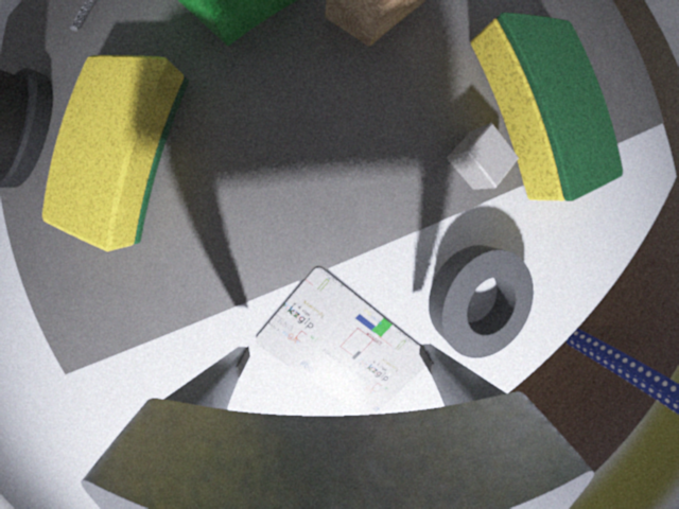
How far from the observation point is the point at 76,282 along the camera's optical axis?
127mm

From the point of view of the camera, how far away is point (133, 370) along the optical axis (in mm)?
140

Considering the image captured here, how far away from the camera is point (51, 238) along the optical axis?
12.0 centimetres

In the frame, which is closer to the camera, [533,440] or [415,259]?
[533,440]

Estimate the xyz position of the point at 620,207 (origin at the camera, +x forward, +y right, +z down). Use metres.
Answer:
(0.152, 0.233, -0.039)

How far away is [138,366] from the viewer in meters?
0.140

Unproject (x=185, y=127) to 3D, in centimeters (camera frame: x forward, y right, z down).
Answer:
(12.0, -7.8, -6.4)

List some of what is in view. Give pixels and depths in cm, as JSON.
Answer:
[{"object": "cube", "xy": [483, 157], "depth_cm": 11.3}, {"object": "card", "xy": [342, 344], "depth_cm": 14.5}, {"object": "sponge", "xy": [111, 147], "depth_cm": 9.2}]

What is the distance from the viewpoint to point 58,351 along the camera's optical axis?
0.132 meters

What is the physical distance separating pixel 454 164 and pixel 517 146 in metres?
0.044

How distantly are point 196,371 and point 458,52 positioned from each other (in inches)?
9.43

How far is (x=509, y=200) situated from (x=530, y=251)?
36 millimetres

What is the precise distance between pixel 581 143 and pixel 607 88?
0.135m

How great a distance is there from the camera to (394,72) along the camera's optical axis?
125mm

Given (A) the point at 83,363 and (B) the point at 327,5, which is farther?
(A) the point at 83,363

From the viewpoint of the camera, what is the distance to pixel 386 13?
0.309 feet

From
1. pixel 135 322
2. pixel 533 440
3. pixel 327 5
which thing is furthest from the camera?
pixel 135 322

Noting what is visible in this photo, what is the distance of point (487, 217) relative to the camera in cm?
14.3
